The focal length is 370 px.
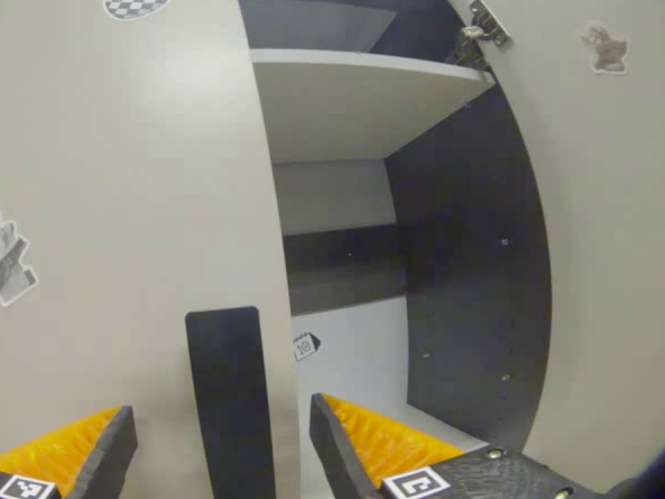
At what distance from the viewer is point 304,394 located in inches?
20.12

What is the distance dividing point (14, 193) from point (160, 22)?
170 millimetres

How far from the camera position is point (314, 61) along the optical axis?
26.0 cm

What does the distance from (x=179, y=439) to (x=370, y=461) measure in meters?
0.121

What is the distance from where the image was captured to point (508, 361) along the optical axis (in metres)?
0.371

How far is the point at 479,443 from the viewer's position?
0.389 m

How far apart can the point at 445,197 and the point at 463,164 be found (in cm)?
6.1

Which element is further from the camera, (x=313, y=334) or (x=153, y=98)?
(x=313, y=334)

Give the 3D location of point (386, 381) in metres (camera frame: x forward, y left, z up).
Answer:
(0.567, -0.104, -0.247)

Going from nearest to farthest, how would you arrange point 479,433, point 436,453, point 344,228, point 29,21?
1. point 436,453
2. point 29,21
3. point 479,433
4. point 344,228

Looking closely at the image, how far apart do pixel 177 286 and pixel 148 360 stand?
0.161 feet

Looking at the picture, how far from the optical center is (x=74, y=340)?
0.150 metres

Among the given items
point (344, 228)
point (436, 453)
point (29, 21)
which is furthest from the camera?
point (344, 228)

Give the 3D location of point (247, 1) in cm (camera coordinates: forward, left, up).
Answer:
(31.6, 7.1, 32.5)

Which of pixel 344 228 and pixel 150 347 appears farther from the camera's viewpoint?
pixel 344 228

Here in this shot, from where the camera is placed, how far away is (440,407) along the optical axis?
1.598 ft

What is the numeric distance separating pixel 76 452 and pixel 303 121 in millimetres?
395

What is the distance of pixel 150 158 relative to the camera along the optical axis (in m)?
0.174

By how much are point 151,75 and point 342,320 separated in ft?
1.498

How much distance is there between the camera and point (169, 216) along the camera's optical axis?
0.573 feet

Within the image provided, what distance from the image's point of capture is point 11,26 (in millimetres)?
142

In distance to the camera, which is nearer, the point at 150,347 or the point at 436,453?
the point at 436,453

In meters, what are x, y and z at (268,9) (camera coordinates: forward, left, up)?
(0.342, 0.051, 0.328)
